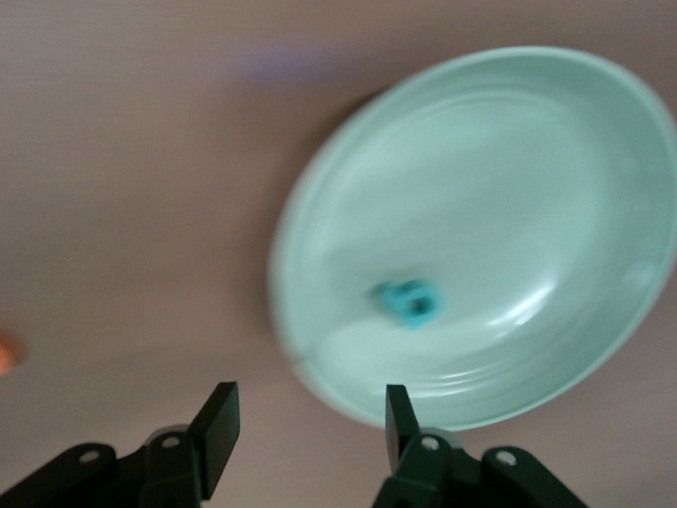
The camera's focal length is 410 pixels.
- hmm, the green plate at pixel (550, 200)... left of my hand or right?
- Right
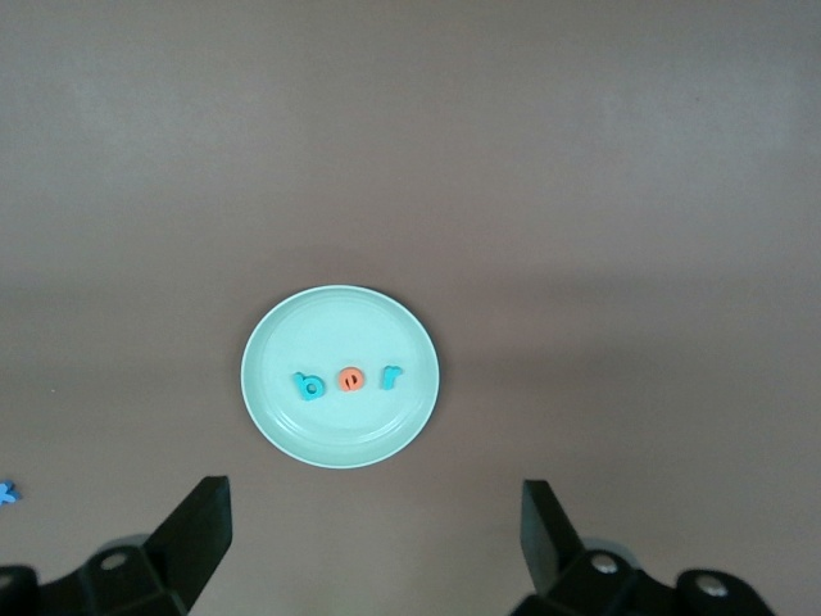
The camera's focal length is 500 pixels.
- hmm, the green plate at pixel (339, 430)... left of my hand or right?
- Left
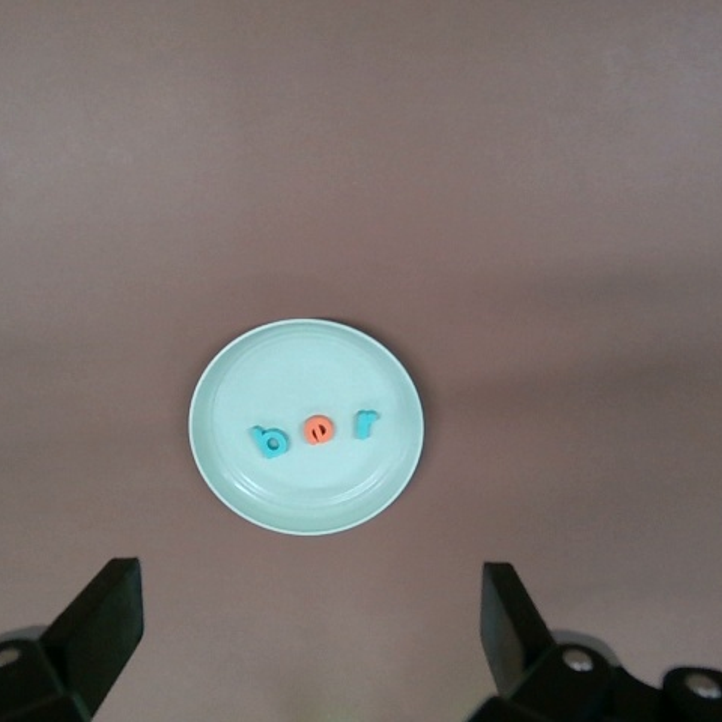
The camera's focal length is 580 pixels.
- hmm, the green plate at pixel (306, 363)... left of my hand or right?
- Left
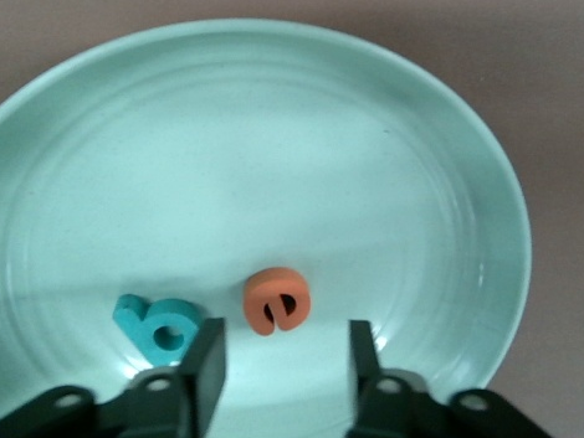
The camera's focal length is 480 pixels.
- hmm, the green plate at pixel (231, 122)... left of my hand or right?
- Left
